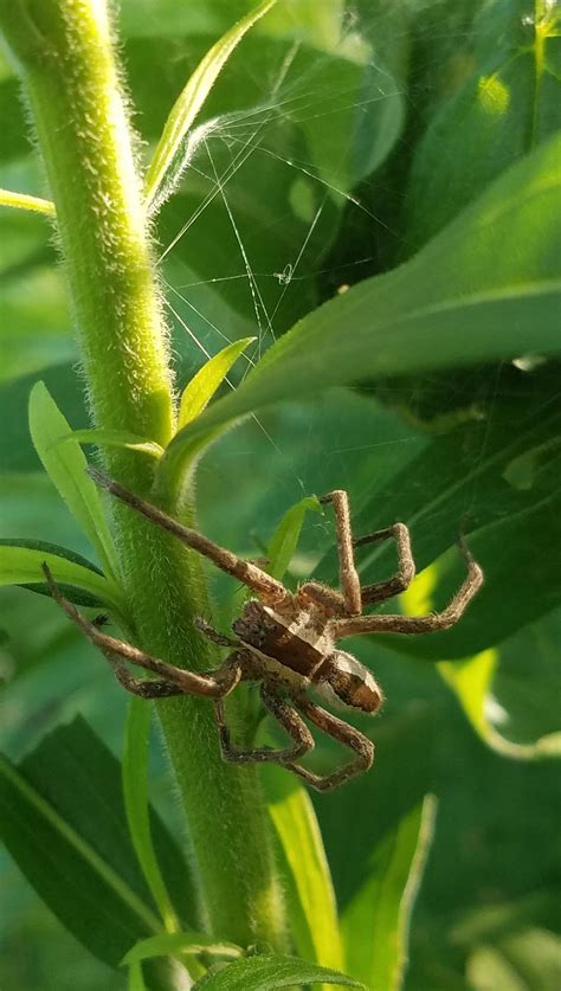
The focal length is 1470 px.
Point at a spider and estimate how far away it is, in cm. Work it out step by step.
Pixel: (285, 643)
Opposite edges: (90, 639), (452, 625)
Span in pixels = sqrt((452 - 90)**2 + (639 - 625)**2) = 362 px
True span ~ 4.7 cm
Distance from the camera = focal length * true span / span in pixels = 1470 * 4.7 / 362 = 19.1 cm
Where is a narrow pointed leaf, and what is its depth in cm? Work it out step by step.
Pixel: (142, 808)
Opposite edges: (130, 701), (163, 954)
Span in pixels = sqrt((163 - 130)**2 + (954 - 701)**2) = 255 px
True span ~ 2.8 cm
Distance from the camera = focal length * true span / span in pixels = 1470 * 2.8 / 255 = 16.1 cm
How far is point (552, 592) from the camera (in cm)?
17.1
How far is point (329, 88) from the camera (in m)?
0.18
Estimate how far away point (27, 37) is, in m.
0.13
